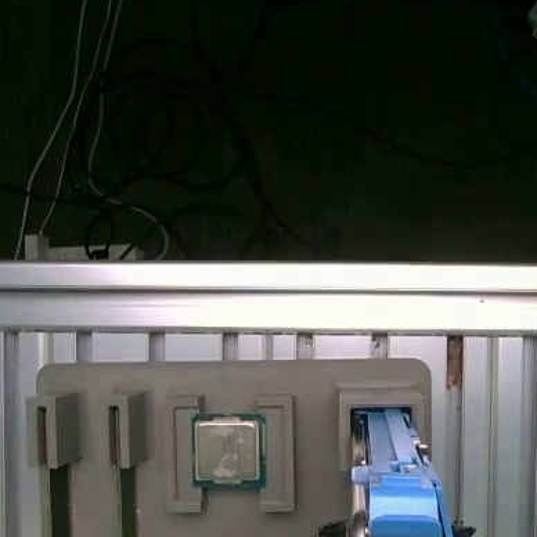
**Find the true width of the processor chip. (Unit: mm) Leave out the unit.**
35

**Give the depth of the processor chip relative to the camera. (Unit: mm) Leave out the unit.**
271

